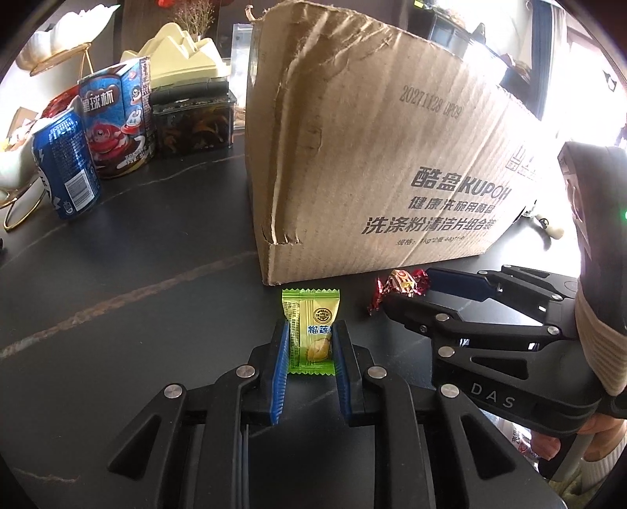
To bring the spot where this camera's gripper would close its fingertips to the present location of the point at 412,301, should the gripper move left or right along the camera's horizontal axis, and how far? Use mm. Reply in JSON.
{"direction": "right", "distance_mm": 59}

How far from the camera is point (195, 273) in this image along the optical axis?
154mm

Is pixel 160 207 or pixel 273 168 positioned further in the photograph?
pixel 160 207

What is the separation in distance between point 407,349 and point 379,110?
13.8 cm

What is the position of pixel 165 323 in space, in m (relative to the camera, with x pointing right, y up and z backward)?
(-0.090, -0.036, -0.128)

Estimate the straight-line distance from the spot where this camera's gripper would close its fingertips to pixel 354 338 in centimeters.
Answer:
3.2

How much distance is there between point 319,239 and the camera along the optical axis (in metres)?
0.12

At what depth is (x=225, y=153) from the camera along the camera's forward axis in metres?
0.26

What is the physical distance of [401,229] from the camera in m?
0.14

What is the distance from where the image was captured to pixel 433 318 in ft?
0.36

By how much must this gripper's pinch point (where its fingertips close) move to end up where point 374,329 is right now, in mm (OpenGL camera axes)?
(42, -7, -18)

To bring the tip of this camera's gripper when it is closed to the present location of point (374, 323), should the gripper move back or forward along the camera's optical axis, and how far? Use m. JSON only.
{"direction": "forward", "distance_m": 0.021}

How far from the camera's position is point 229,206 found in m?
0.20

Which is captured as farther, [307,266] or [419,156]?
[307,266]

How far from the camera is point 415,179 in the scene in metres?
0.10

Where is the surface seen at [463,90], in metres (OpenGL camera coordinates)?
(0.062, 0.071, -0.062)

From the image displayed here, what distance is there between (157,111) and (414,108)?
0.27 m

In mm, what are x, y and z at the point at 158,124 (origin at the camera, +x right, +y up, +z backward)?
(-176, 164, -201)

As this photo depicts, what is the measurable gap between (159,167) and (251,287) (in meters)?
0.21

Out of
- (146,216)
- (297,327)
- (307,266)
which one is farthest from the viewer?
(146,216)

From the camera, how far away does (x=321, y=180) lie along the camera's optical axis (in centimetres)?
9.2

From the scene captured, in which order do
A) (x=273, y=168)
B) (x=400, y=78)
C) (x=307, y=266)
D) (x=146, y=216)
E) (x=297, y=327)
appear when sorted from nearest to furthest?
(x=400, y=78)
(x=273, y=168)
(x=297, y=327)
(x=307, y=266)
(x=146, y=216)

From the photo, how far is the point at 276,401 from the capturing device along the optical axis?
2.67 inches

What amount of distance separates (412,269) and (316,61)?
0.17 metres

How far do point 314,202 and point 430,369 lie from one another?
0.13 m

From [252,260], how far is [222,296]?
0.04 meters

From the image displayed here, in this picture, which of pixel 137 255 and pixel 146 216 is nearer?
pixel 137 255
